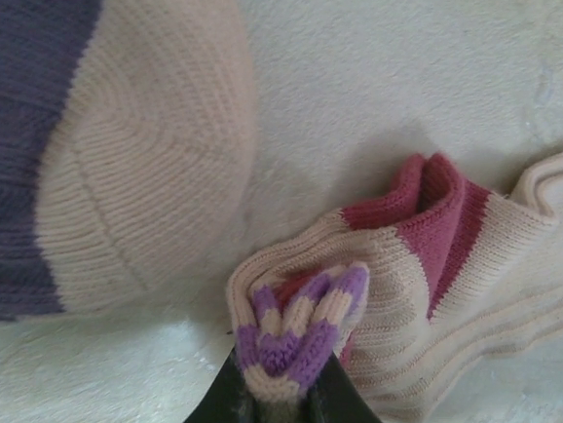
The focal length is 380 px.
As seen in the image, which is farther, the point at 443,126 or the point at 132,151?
the point at 443,126

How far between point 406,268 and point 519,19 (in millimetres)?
89

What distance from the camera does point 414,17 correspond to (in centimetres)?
10.4

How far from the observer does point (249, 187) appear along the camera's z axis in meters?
0.10

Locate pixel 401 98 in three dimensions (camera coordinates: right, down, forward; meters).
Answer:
(0.035, -0.033, 0.110)

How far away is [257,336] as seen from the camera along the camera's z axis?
0.08 m

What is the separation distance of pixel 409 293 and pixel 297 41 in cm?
7.2

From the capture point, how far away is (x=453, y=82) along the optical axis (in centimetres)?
11.7

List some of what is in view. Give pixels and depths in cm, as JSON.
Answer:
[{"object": "cream sock", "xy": [433, 302], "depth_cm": 12.2}, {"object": "counter", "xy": [404, 69], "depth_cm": 10.8}, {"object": "dark purple sock", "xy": [15, 128], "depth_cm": 6.0}]

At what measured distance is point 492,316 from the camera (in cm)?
15.2

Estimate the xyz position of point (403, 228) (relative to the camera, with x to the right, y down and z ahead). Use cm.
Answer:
(3.2, 0.4, 10.0)

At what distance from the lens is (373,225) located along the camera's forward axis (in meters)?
0.11

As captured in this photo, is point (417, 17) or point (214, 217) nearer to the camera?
point (214, 217)

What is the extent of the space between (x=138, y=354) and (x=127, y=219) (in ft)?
0.17

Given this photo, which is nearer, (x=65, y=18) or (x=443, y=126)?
(x=65, y=18)

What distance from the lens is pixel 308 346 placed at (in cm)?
7.3

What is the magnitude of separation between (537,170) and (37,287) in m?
0.16

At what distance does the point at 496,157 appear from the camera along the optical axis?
136mm
